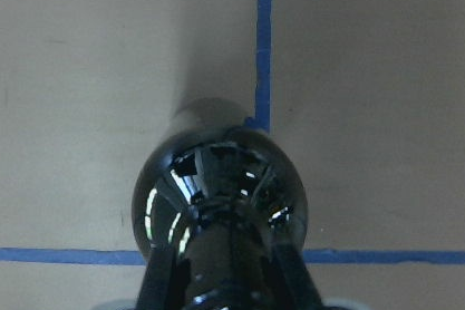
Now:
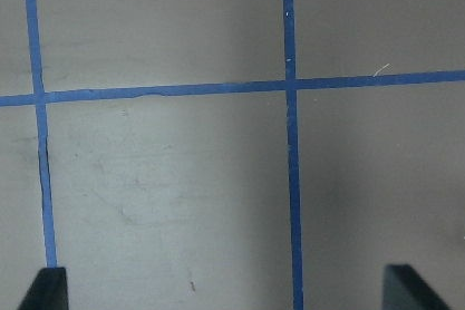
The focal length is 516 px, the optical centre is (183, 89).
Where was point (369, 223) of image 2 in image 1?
out of view
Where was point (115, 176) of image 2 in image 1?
out of view
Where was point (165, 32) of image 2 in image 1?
[444, 180]
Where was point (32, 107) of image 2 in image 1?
hidden
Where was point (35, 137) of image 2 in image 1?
hidden
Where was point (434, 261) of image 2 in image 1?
out of view
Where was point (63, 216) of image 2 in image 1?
out of view
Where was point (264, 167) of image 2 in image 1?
out of view
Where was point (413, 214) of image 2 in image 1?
out of view
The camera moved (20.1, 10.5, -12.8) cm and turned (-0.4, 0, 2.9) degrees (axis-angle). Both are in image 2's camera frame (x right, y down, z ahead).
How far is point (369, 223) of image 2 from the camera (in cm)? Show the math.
In image 1: out of view, so can't triangulate
Estimated depth ≈ 49.7 cm
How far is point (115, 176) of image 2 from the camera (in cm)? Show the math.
In image 1: out of view, so can't triangulate
Estimated depth ≈ 50.1 cm
